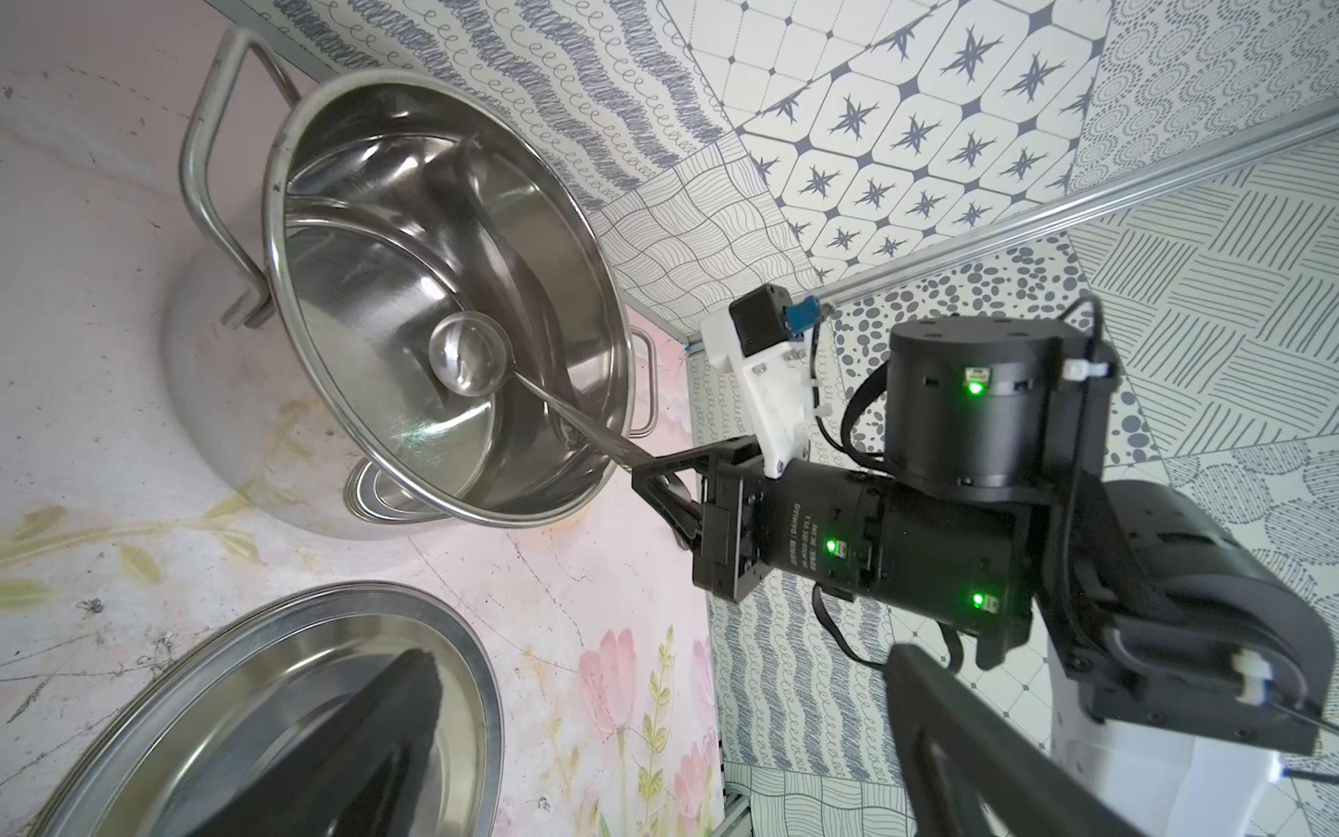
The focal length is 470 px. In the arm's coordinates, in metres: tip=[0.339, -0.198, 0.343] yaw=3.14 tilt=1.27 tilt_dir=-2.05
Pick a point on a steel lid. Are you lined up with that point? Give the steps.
Steel lid: at (220, 716)
Spot straight below the gripper: (161, 698)
Offset right in the picture ≈ 0.027 m
Offset up in the picture ≈ -0.008 m
Picture right, in the arm's axes = (cos(yaw), sin(yaw)) = (cos(3.14), sin(3.14)) = (-1.000, 0.002)
Picture up, in the arm's axes = (-sin(yaw), cos(yaw)) = (-0.002, -1.000)
Move = offset right · picture right + offset up · picture up = 0.027 · (-1.000, 0.002) + (-0.008) · (-0.002, -1.000) = (-0.027, 0.008) m
New position = tip + move = (0.339, -0.198) + (-0.027, 0.008) = (0.312, -0.190) m
Distance to move = √((-0.027)² + 0.008²) = 0.028 m
Lined up (within 0.02 m)? 0.028 ≥ 0.02, so no
